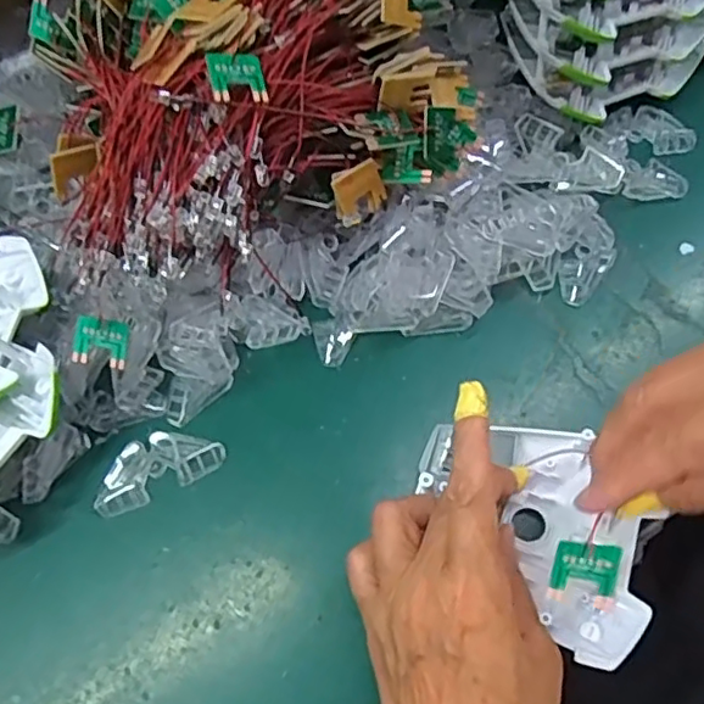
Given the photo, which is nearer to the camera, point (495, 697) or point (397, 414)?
point (495, 697)

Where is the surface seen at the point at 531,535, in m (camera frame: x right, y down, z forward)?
(0.085, 0.087, 0.327)

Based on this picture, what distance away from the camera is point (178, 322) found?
0.35m

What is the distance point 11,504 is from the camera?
33.7cm

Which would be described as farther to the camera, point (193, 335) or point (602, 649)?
point (193, 335)

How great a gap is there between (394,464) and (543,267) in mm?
136

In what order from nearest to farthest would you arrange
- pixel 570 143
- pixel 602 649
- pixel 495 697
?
pixel 495 697, pixel 602 649, pixel 570 143

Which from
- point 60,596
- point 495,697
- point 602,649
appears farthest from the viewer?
point 60,596

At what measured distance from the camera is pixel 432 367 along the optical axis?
36.2 cm

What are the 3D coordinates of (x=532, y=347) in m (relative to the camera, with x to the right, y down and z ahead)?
(0.096, -0.002, 0.366)

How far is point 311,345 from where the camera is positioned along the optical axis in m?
0.37

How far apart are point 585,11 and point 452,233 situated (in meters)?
0.14

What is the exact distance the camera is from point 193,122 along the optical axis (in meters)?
0.32

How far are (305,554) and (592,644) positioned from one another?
132 millimetres

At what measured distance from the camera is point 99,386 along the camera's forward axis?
0.36 metres

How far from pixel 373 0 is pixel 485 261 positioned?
0.14m

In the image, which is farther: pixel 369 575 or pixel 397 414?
pixel 397 414

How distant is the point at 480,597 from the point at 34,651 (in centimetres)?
20.8

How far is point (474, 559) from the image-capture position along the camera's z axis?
0.843 feet

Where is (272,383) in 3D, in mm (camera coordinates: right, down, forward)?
(-42, 16, 364)

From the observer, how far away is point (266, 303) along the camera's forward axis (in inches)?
14.00

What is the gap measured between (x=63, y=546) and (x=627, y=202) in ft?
1.15

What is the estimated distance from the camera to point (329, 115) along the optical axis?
0.33 metres
